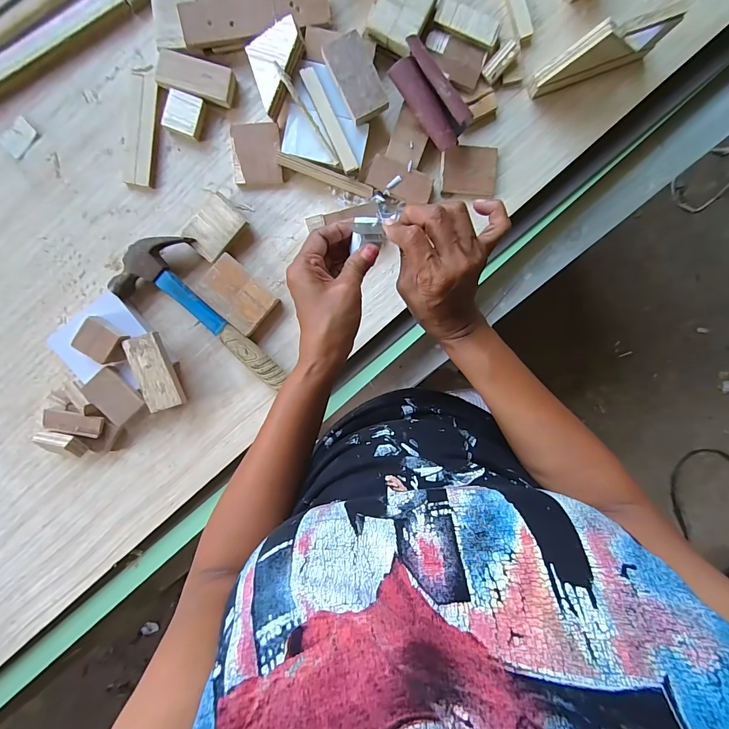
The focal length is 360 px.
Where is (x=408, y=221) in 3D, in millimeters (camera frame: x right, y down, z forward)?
(34, -111, 282)

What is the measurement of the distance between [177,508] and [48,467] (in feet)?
0.553

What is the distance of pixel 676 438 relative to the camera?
126.6 cm

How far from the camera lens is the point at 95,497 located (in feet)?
1.546

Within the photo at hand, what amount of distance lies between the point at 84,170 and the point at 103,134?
0.047 metres

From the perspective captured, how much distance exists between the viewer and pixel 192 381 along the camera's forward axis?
0.458 meters

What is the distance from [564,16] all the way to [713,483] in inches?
61.82

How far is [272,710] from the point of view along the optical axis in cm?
14.1

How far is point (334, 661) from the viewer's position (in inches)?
5.89

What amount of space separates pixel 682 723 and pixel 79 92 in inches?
26.86

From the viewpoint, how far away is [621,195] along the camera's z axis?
48.9cm

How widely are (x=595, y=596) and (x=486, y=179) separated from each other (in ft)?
1.379

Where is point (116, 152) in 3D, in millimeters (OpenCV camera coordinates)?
(-288, -247, 421)

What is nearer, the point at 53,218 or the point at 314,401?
the point at 314,401

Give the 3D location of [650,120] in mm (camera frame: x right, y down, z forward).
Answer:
(349, -298, 442)

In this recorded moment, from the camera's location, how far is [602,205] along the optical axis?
0.492 meters

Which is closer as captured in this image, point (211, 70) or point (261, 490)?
point (261, 490)

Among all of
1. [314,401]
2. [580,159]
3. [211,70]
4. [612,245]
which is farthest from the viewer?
[612,245]

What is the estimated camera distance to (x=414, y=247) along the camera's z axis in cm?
26.3

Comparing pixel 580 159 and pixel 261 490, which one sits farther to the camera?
pixel 580 159

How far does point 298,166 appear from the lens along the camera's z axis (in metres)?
0.411

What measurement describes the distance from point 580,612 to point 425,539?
2.69 inches

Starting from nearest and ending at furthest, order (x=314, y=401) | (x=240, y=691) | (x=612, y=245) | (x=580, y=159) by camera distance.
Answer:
(x=240, y=691)
(x=314, y=401)
(x=580, y=159)
(x=612, y=245)
